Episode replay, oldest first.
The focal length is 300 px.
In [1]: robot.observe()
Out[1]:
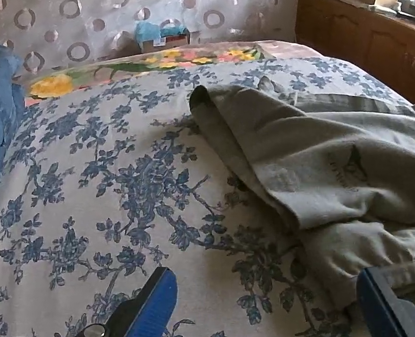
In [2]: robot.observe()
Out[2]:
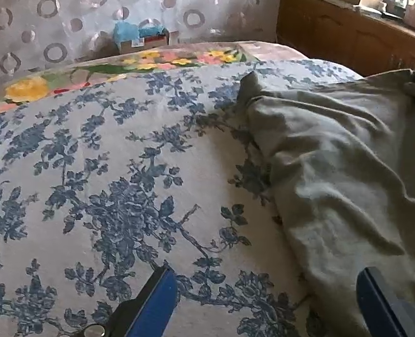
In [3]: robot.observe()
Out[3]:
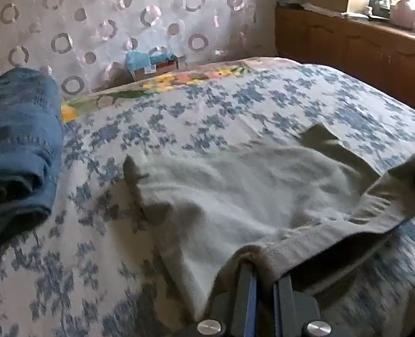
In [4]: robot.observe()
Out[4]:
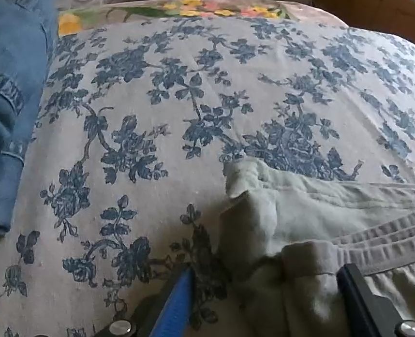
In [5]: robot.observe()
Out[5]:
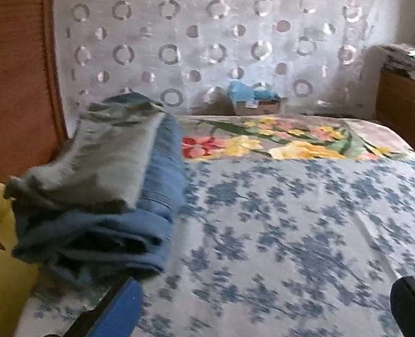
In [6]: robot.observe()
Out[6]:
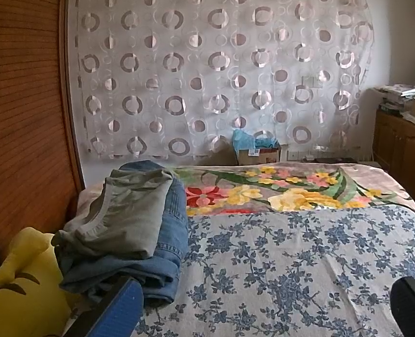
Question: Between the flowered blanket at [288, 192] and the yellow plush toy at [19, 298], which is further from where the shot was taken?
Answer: Of the yellow plush toy at [19, 298] and the flowered blanket at [288, 192], the camera is farther from the flowered blanket.

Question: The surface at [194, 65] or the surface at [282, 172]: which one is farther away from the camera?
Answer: Between the surface at [282, 172] and the surface at [194, 65], the one that lies farther from the camera is the surface at [194, 65].

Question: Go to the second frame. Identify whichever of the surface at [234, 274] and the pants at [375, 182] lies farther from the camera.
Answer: In terms of distance to the camera, between the surface at [234, 274] and the pants at [375, 182] the larger belongs to the pants at [375, 182].

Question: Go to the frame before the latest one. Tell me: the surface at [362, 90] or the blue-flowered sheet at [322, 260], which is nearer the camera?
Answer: Between the blue-flowered sheet at [322, 260] and the surface at [362, 90], the nearer to the camera turns out to be the blue-flowered sheet at [322, 260].

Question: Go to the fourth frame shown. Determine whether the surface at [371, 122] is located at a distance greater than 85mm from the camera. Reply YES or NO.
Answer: YES

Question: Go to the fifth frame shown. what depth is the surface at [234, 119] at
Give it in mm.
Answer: The surface at [234, 119] lies at roughly 1369mm from the camera.

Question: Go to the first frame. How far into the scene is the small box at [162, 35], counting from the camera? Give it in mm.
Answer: The small box at [162, 35] has a depth from the camera of 1723mm.

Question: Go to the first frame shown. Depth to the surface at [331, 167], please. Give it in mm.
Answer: The surface at [331, 167] sits 214mm from the camera.

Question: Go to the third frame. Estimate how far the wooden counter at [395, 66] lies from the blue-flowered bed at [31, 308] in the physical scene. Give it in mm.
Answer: The straight-line distance between the blue-flowered bed at [31, 308] and the wooden counter at [395, 66] is 1670mm.

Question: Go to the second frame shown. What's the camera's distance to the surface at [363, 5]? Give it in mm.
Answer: The depth of the surface at [363, 5] is 1332mm.

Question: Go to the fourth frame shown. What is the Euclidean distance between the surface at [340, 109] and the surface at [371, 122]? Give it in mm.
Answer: The surface at [340, 109] and the surface at [371, 122] sit about 27mm from each other.

